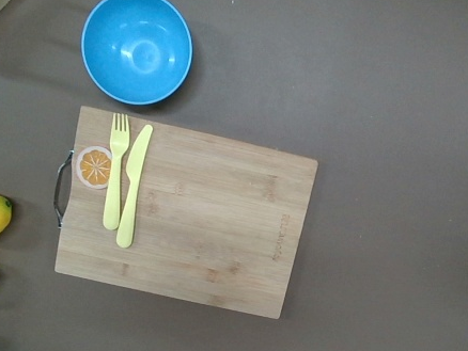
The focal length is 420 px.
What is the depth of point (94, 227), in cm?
57.9
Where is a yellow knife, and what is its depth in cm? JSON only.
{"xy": [135, 163], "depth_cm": 56.3}
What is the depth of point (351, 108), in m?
0.578
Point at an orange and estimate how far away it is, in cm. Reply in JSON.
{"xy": [94, 160], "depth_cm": 56.2}
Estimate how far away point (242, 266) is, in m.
0.595
